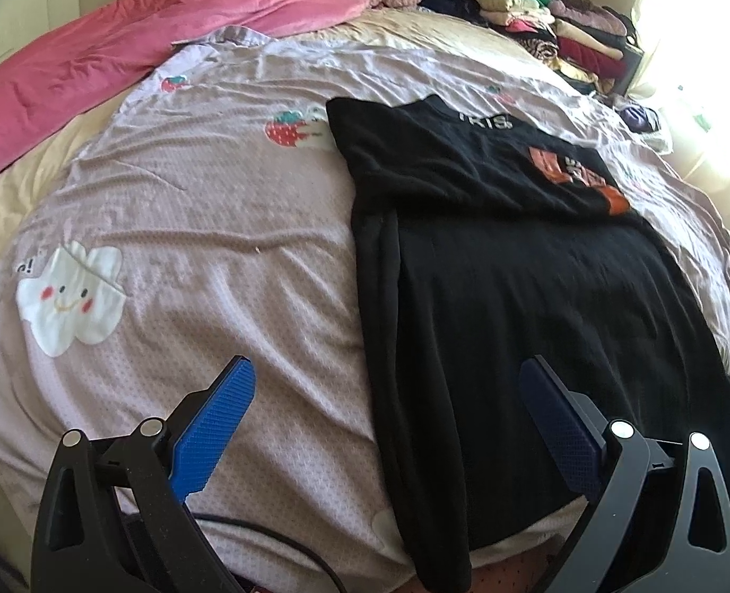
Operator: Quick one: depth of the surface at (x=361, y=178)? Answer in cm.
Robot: 25.8 centimeters.
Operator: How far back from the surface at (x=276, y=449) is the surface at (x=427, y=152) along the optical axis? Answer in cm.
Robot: 12.0 centimeters.
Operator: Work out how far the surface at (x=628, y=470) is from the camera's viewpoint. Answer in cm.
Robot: 4.6 centimeters.
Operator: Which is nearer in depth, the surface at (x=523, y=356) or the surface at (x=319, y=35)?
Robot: The surface at (x=523, y=356).
